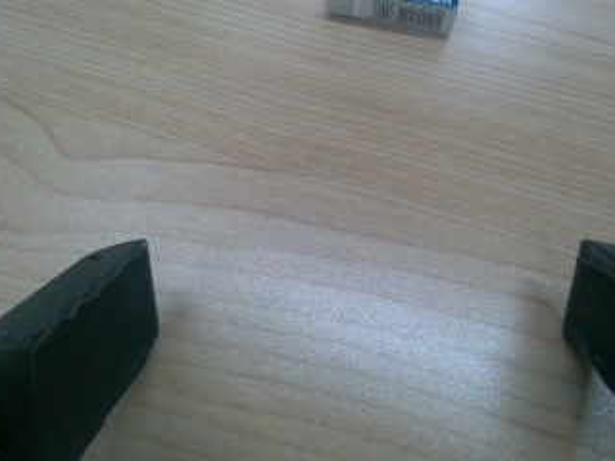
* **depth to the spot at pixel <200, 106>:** 12.7 centimeters
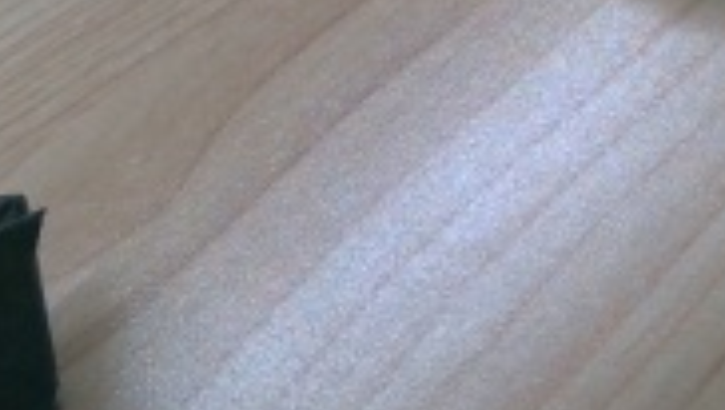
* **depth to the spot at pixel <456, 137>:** 11.0 centimeters
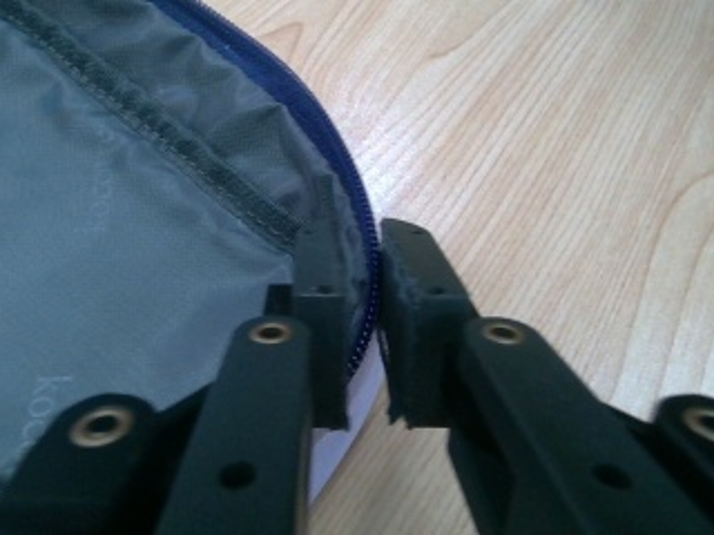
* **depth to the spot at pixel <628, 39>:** 20.1 centimeters
